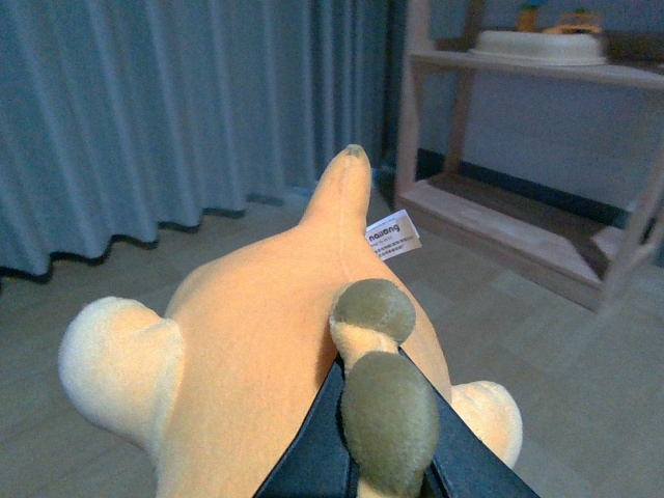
the plush toy at (260, 352) compared to the surface at (514, 321), nearer - the plush toy at (260, 352)
lens-to-surface at (647, 472) distance - 617 millimetres
depth order the surface at (4, 191) vs the surface at (554, 243) - farther - the surface at (554, 243)
viewer distance to the surface at (72, 215) - 1045 millimetres
depth to the surface at (562, 400) - 724 millimetres
the surface at (603, 356) camera distance - 805 millimetres
